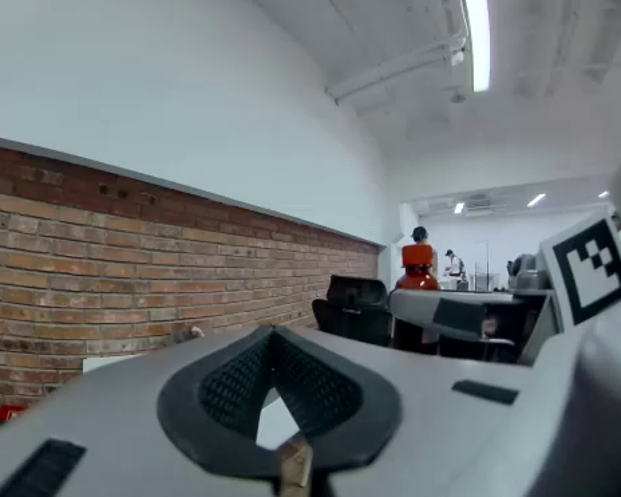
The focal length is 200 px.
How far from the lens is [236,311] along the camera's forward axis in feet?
3.256

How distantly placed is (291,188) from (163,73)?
883 mm

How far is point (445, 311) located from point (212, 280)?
933 mm

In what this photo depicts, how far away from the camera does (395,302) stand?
17.0 cm

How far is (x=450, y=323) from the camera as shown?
0.131 m

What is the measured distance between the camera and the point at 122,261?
54.7cm

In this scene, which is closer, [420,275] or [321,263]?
[420,275]

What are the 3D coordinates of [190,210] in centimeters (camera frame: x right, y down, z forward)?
(-52.7, -16.1, 78.2)

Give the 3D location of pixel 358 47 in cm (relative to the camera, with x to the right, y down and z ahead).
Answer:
(59.9, -203.6, 153.0)

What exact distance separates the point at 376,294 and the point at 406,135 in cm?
329.2

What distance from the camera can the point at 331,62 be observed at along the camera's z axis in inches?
67.00

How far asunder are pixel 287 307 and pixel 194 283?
2.263ft

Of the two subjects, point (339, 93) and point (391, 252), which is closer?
point (339, 93)

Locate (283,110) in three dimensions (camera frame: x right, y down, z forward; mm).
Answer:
(-150, -893, 1125)

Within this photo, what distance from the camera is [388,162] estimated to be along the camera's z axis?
333.0 cm

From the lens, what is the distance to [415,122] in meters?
2.818

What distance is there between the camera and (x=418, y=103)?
237.4 centimetres

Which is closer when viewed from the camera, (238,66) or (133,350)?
(133,350)

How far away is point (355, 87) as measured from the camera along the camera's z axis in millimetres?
1731

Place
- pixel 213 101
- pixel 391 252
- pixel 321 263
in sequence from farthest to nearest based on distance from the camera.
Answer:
pixel 391 252, pixel 321 263, pixel 213 101

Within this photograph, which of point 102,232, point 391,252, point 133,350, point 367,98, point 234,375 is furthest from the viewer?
point 391,252

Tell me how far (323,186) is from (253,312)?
40.19 inches

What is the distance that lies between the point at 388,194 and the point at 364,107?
4.768 ft
